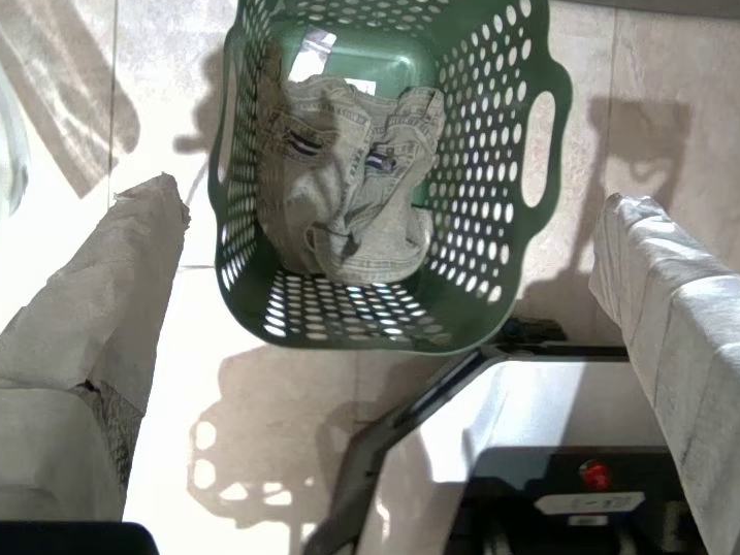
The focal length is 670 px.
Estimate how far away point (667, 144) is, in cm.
93.9
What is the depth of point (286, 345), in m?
0.572
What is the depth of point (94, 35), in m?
0.847
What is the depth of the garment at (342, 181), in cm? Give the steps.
Real size ≈ 24.2 cm
Edge pixels: (332, 279), (353, 87)
Size in the image = sqrt((353 - 332)^2 + (279 - 87)^2) = 193 px
Depth = focal length * real size / size in the image = 670 * 24.2 / 193 = 84.0 cm
